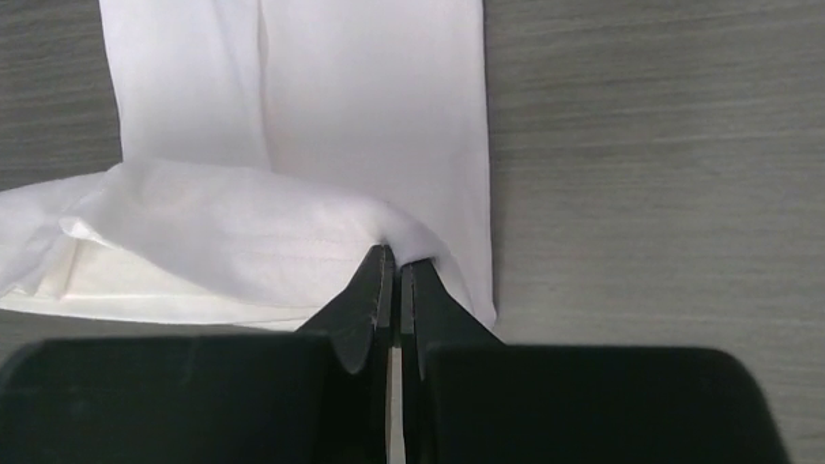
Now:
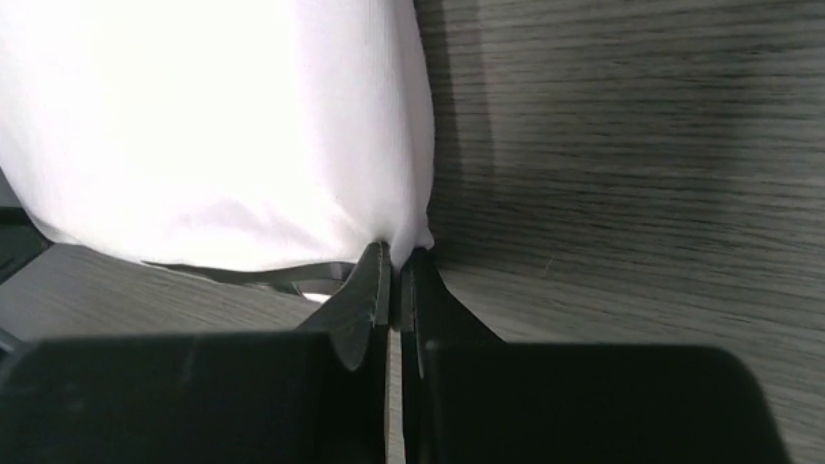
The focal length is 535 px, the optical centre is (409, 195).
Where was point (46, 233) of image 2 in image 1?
hidden
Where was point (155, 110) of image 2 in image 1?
hidden
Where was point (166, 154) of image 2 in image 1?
hidden
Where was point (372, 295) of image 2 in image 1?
on the gripper
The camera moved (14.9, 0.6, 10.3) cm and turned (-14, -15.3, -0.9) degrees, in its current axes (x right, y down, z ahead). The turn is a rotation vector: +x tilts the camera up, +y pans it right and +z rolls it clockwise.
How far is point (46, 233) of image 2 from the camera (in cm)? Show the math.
Match in image 1: hidden, so can't triangulate
Estimated depth ≈ 25.6 cm
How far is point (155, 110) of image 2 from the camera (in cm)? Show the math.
Match in image 1: hidden, so can't triangulate
Estimated depth ≈ 17.7 cm
